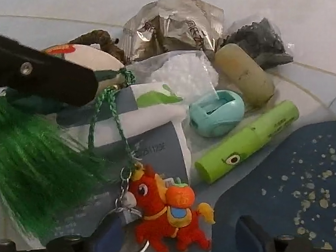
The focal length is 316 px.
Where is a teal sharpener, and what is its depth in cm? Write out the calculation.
Location: (216, 115)
Edges: (193, 128), (241, 98)
Apparent size = √((241 − 193)² + (128 − 98)²) = 57 px
Real size ≈ 3.8 cm
Depth = focal length × real size ÷ apparent size = 316 × 3.8 ÷ 57 = 21.1 cm
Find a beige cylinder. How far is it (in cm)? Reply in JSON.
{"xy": [243, 73], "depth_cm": 21.5}
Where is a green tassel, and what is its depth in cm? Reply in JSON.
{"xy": [35, 170], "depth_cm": 12.8}
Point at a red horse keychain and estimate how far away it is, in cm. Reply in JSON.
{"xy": [170, 216], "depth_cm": 15.7}
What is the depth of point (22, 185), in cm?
12.7
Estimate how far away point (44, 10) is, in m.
0.359
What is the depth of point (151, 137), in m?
0.167
